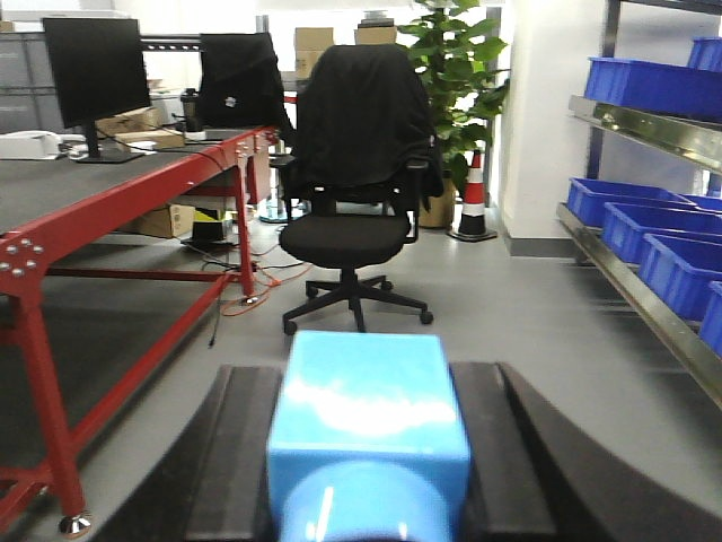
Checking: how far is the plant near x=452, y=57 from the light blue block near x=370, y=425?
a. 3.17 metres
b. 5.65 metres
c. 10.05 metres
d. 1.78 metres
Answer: a
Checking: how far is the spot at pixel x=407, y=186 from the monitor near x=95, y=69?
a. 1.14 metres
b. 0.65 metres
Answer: a
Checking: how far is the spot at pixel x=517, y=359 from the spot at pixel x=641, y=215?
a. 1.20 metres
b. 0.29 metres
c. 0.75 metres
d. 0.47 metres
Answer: c
